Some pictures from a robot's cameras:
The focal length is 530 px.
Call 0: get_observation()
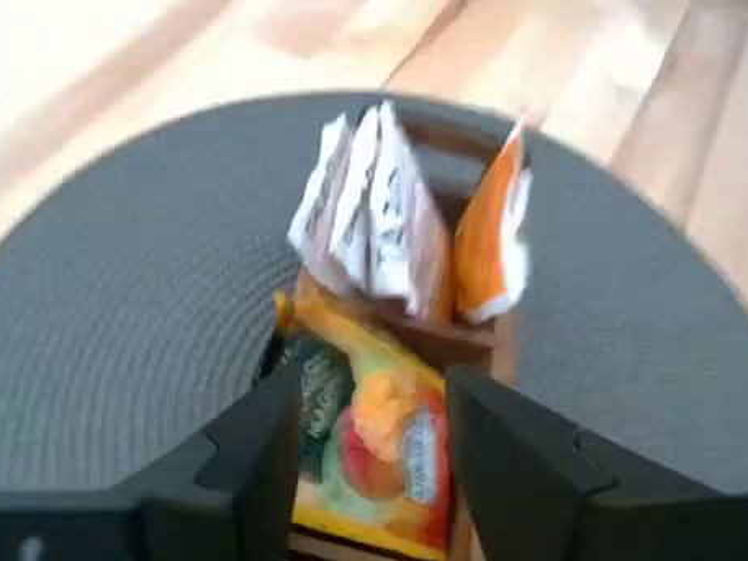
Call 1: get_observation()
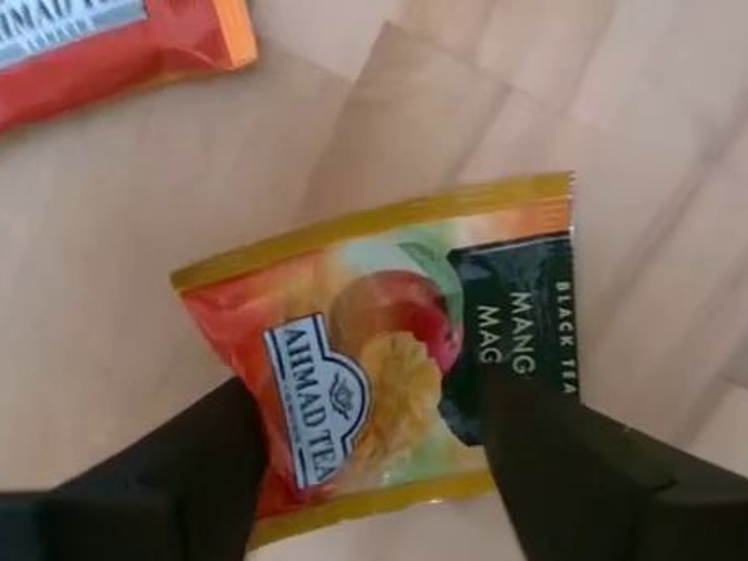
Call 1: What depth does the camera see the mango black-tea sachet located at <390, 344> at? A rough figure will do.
4 inches.
